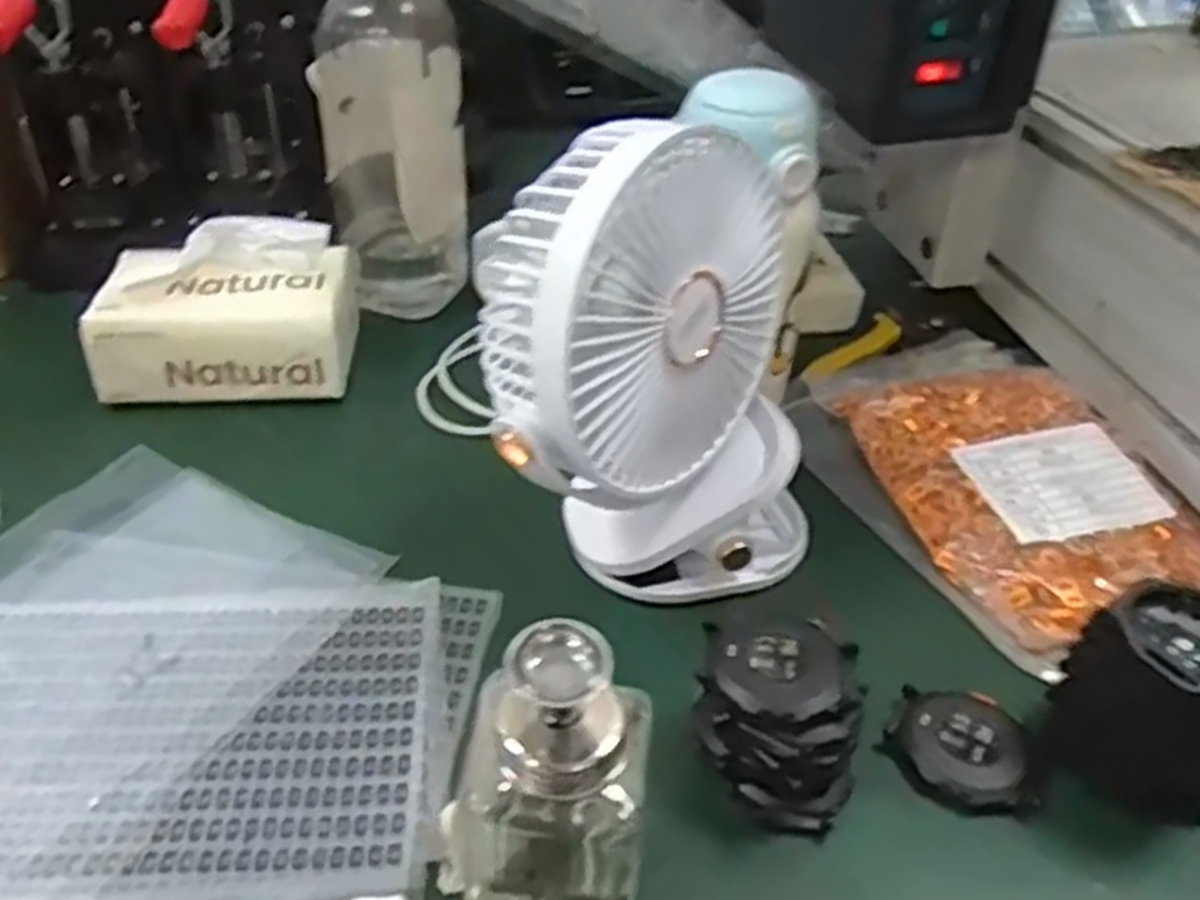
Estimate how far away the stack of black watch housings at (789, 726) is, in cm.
35.9
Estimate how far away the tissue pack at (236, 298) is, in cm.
56.4
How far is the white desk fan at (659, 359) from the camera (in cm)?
40.0
